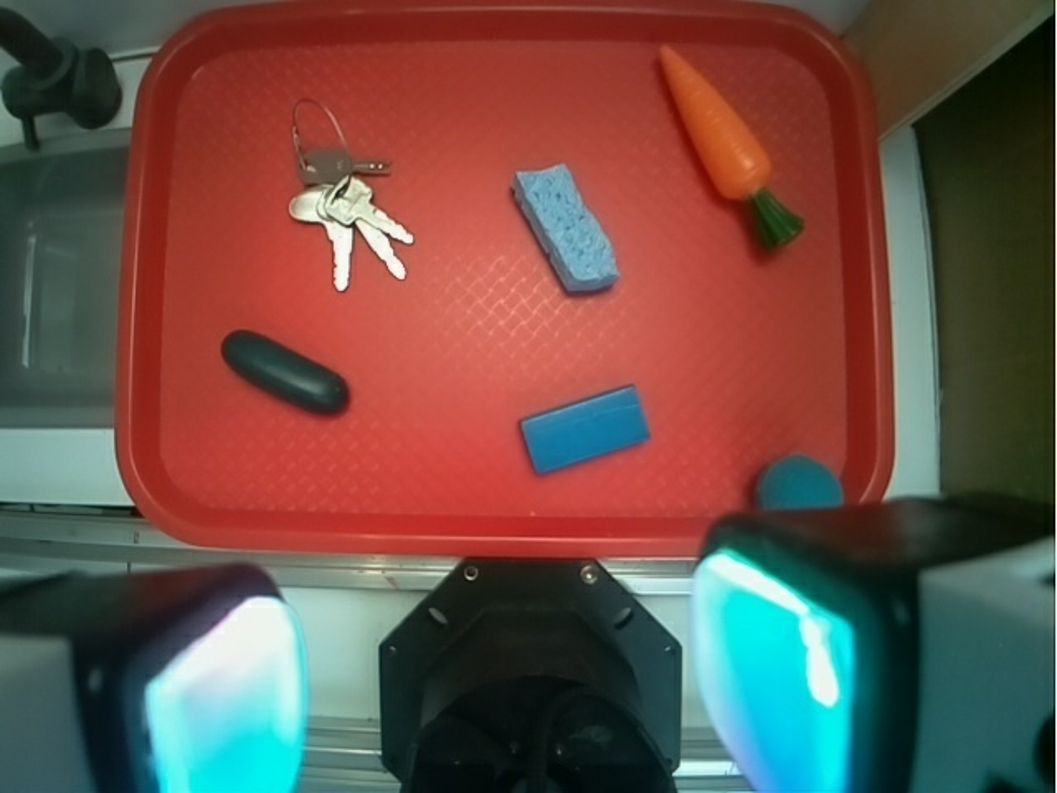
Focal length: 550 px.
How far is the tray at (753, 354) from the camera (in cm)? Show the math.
Physical span ≈ 41.1 cm
Edges: (123, 278), (886, 278)
Apparent span = 886 - 123 = 763 px
Depth = focal length × physical span / apparent span = 550 × 41.1 / 763 = 29.6 cm
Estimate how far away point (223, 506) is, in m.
0.290
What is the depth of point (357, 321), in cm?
29.2
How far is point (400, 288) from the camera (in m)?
0.293
